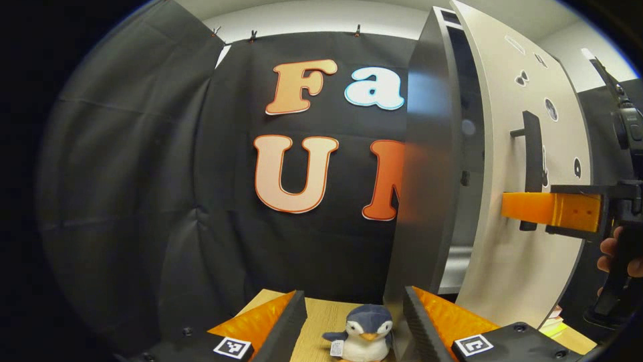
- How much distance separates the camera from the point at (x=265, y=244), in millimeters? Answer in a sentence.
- In this image, the depth of the point at (x=265, y=244) is roughly 797 mm.
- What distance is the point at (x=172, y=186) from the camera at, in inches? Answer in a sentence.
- Along the camera's viewing axis, the point at (x=172, y=186) is 26.9 in out.
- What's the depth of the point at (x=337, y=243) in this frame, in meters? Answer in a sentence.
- From the viewpoint of this photo, the point at (x=337, y=243) is 0.732 m away.
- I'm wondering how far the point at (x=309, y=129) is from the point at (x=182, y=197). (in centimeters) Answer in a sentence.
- The real-world distance between the point at (x=182, y=197) and the point at (x=309, y=129) is approximately 58.5 cm.
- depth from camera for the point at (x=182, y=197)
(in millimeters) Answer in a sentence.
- The point at (x=182, y=197) sits 721 mm from the camera.
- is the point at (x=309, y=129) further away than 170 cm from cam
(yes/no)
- No.
